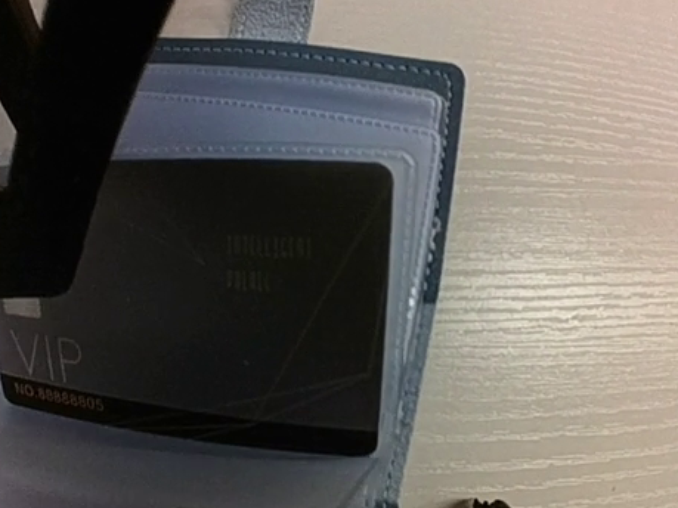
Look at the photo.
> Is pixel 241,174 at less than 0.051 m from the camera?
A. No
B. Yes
A
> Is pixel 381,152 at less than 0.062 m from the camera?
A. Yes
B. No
B
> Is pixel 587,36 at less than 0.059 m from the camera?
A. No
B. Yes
A
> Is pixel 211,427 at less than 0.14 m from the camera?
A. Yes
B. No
A
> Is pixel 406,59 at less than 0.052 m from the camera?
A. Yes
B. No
B
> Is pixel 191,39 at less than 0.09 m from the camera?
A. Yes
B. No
B
